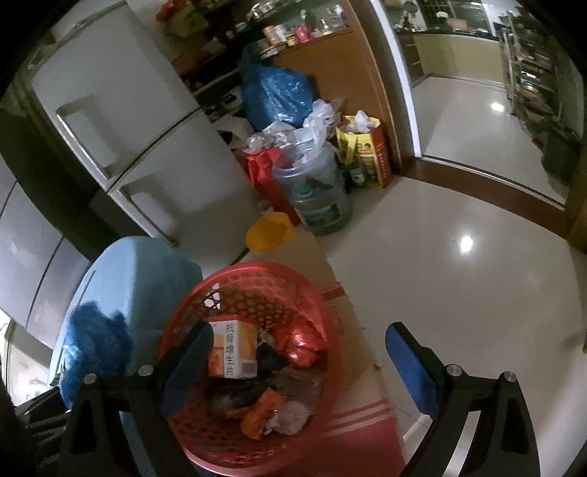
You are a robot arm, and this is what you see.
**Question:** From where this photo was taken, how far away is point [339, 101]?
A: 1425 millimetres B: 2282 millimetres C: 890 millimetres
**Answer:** C

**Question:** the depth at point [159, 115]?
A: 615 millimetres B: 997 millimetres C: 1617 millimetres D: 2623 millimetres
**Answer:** A

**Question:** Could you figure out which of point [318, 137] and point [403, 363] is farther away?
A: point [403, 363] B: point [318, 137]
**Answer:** B

